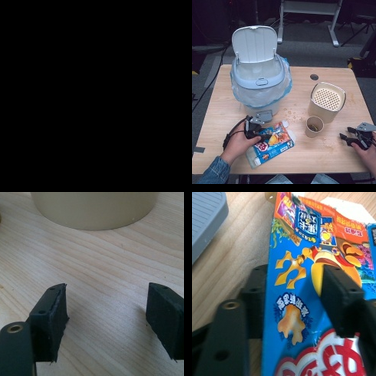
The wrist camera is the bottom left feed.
In camera coordinates, the canister near 96,209 has a depth of 5.2 inches.
The point at 117,239 appears at a camera distance of 5.7 inches.
In camera coordinates, the point at 86,204 has a depth of 5.1 inches.
The point at 44,244 has a depth from the camera of 5.6 inches.
Comparing the point at 70,308 and the point at 179,226, the more distant object is the point at 179,226.
The segment joining the point at 133,220 and the canister near 96,209 has a length of 1.6 inches.
Subtracting the depth of the point at 35,268 from that of the point at 133,220 gives 0.9 inches.
The direct distance between the point at 86,204 and the point at 70,308 works out to 3.2 inches.
